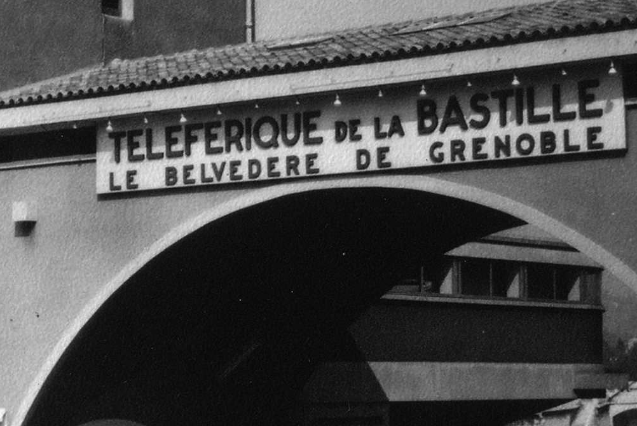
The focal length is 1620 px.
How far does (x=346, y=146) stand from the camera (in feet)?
77.8

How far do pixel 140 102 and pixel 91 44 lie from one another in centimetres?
483

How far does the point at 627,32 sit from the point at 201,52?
9014 millimetres

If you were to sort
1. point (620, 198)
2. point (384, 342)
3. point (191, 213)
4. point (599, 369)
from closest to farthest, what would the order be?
point (620, 198)
point (191, 213)
point (384, 342)
point (599, 369)

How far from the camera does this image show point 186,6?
3188cm

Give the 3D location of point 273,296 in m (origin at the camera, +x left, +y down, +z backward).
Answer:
(0.84, 1.57, -30.30)

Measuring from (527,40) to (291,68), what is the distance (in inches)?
151

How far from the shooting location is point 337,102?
78.0 ft

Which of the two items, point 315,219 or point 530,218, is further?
point 315,219

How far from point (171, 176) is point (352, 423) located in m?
10.9

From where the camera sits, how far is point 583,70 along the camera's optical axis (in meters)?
21.7

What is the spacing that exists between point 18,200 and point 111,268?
2.41 metres

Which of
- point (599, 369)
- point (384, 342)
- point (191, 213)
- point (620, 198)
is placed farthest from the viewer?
point (599, 369)

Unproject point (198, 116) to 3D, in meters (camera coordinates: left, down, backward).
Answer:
(1.86, -1.51, -25.12)

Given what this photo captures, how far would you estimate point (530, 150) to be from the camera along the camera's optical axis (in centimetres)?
2205

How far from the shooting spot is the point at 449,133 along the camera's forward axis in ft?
74.8

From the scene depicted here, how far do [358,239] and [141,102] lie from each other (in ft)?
17.7

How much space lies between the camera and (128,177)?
1023 inches

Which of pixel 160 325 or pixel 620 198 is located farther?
pixel 160 325

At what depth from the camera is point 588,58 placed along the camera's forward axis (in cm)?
2138

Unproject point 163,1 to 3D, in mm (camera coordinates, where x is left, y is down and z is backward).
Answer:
(3011, -4092, -31351)

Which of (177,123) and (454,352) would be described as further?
(454,352)

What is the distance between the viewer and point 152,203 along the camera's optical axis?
84.6ft
